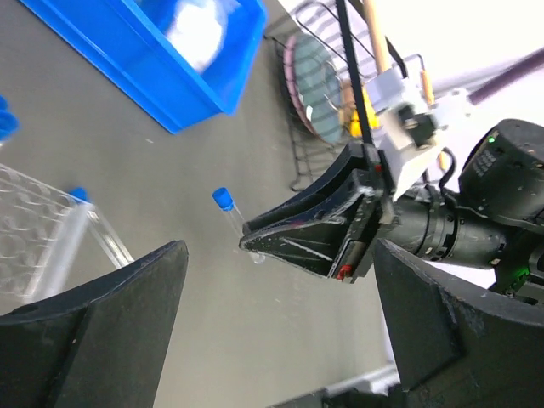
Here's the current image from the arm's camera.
[request] Which way is the blue-capped test tube at pixel column 222, row 195, left or right of the gripper jaws?
[reply] left
[request] Determine whether the blue bin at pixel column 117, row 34 is positioned to the right of the gripper in the frame. Yes or no?
[reply] no
[request] how far in front of the tool tip is the blue bin, along the approach
Measure in inches. A rough figure will do.
[reply] 8
[request] What is the forward (approach-axis) distance from the jaw tips to the blue-capped test tube at pixel column 222, row 195 in inches? A rough figure will do.
[reply] 4
